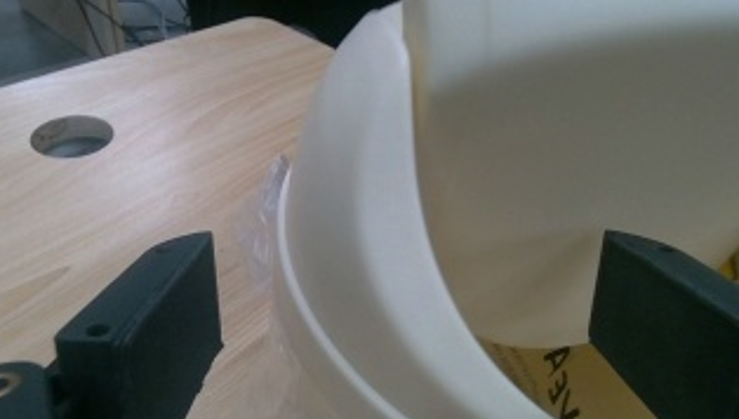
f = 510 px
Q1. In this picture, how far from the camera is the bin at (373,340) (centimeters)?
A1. 8.1 cm.

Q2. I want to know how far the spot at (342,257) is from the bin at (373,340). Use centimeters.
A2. 1.4 cm.

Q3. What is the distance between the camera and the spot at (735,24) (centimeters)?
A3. 7.7 cm.

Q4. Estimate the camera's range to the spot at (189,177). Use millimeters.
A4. 314 mm.

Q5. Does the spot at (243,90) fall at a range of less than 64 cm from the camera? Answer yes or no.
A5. Yes.

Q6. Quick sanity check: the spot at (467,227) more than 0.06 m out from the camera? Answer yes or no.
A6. Yes.

